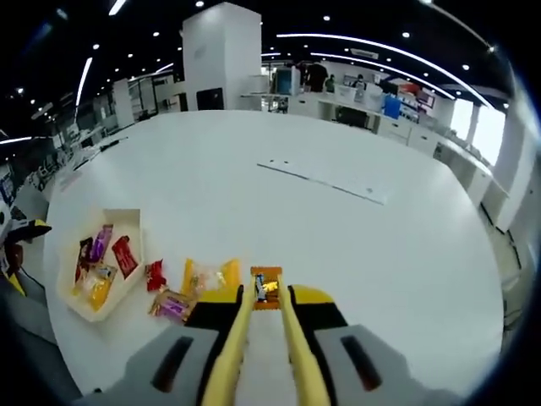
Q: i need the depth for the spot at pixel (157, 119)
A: 110.9 cm
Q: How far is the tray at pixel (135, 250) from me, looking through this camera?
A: 20.7 cm
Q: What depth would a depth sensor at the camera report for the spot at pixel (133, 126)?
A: 113.3 cm
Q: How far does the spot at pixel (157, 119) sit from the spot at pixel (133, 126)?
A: 31.9 cm
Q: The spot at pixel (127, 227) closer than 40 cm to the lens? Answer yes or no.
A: yes
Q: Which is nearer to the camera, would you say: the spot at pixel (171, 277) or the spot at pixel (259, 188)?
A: the spot at pixel (171, 277)
